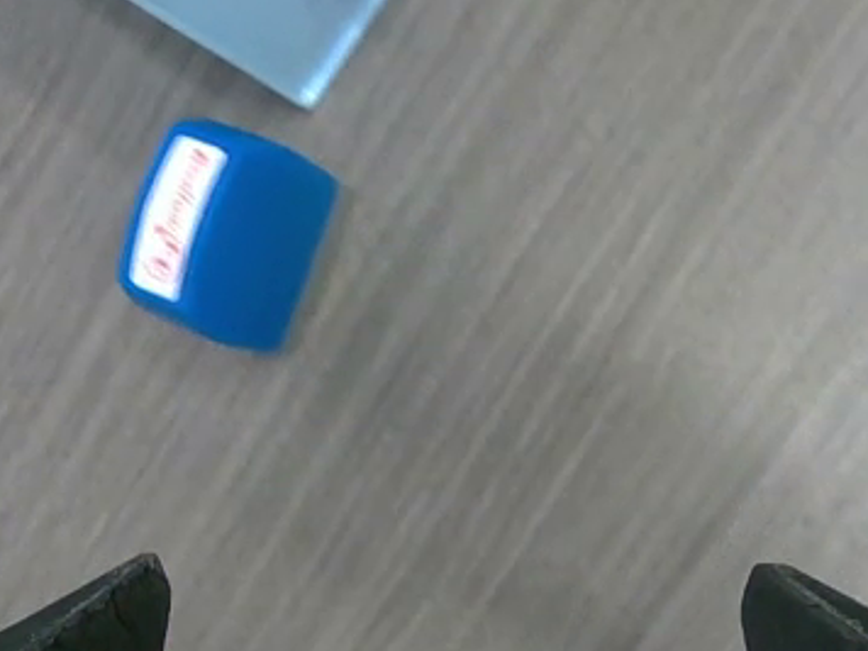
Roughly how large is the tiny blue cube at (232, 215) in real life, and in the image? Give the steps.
Real size ~ 3.9 cm
Edges: (193, 330), (260, 137)
Size in pixels = sqrt((260 - 193)**2 + (330 - 137)**2) = 204 px
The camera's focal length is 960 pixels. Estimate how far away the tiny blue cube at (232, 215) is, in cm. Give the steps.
Distance from the camera = focal length * real size / size in pixels = 960 * 3.9 / 204 = 18.4 cm
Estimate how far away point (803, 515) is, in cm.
20.4
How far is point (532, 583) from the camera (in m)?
0.22
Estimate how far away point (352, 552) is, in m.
0.23
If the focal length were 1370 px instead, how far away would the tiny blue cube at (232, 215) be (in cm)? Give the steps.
Distance from the camera = focal length * real size / size in pixels = 1370 * 3.9 / 204 = 26.2 cm
